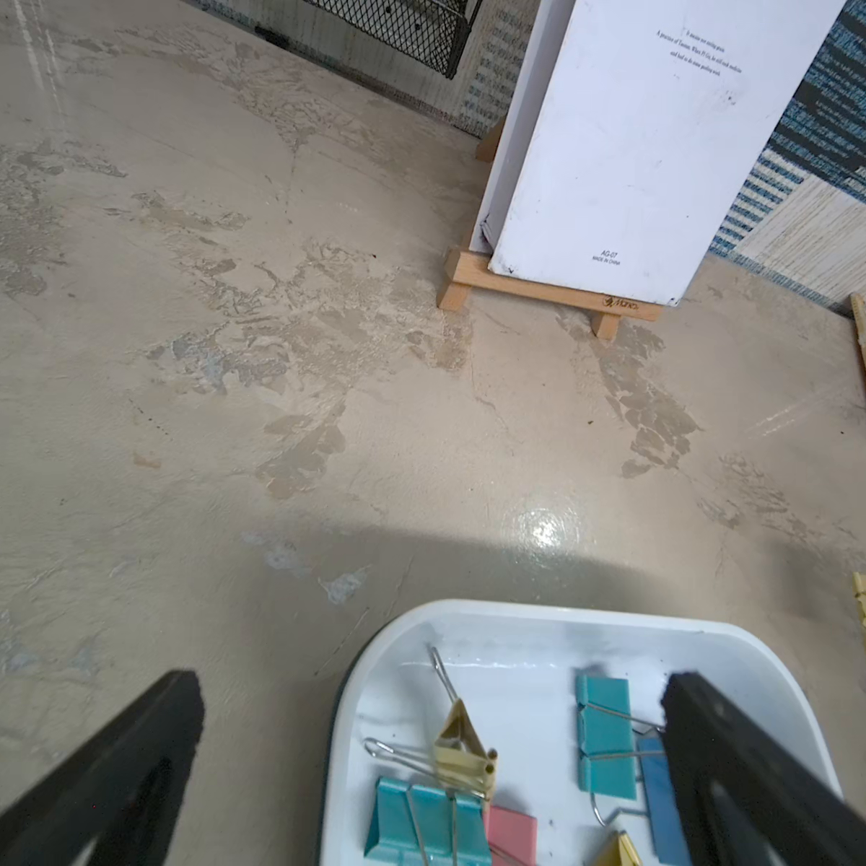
How far left or right should I steer the arm to line up with the small wooden easel at (467, 265)? Measure in centimeters. A rough figure will do.
Right by 2 cm.

What lateral and vertical jog brings the TCP onto the line toward the blue clip at (428, 819)? Measure in centimeters. A rough figure will do.
Left by 0 cm / down by 14 cm.

What is the depth gap between the gripper fingertips and the blue clip at (428, 819), along the approach direction only? Measure in centimeters. A rough figure will do.
5 cm.

